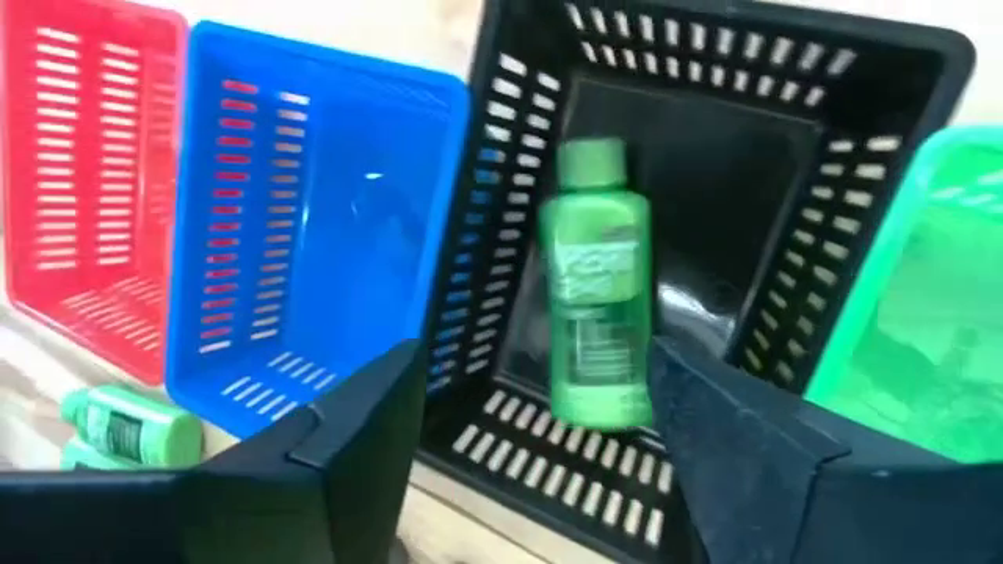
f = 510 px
### For a 80 millimetres opening, is the little bottle at (596, 282) narrow enough?
Options: No | Yes
Yes

### Give me the longest visible dimension of the little bottle at (596, 282).
Options: 98 millimetres | 57 millimetres
98 millimetres

